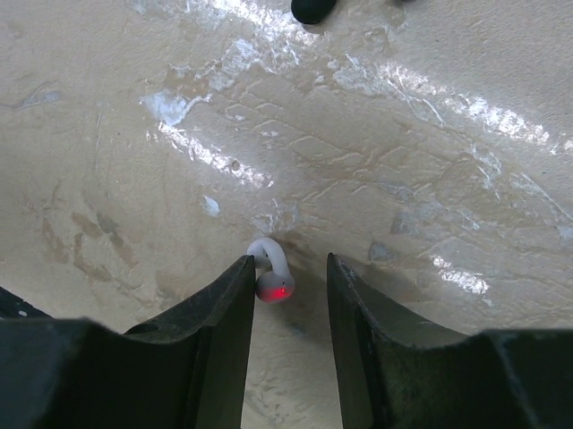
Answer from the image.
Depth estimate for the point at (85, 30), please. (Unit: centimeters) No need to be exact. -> 16 centimeters.
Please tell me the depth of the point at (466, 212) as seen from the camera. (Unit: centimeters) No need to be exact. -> 13 centimeters.
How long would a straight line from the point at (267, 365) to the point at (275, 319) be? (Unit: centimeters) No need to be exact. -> 3 centimeters.
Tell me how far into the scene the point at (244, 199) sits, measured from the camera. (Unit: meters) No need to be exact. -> 0.16 meters.
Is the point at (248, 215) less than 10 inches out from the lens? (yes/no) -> Yes.
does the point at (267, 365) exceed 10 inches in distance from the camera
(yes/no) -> No.
